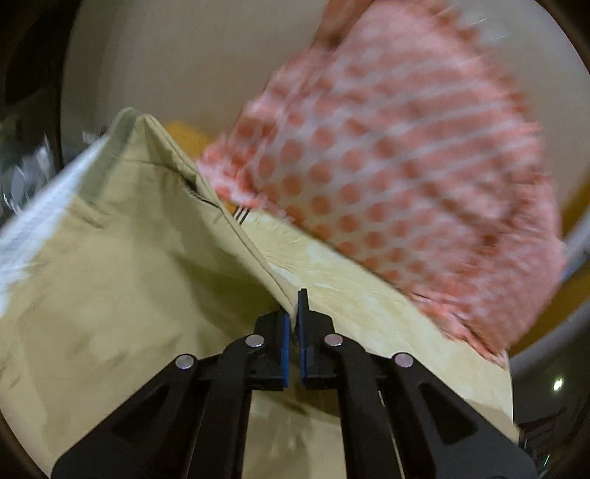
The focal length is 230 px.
**distance from the spot at pixel x=185, y=265 to the pale yellow bedspread @ x=368, y=295 in m? Answer in JSON.**
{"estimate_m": 0.24}

**the depth at the pale yellow bedspread @ x=368, y=295 in m? Answer in JSON.**
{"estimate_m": 0.29}

**In the actual world, the spot at pixel x=428, y=137 is how far from the spot at pixel x=393, y=317 in m? Answer in JSON.**
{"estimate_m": 0.25}

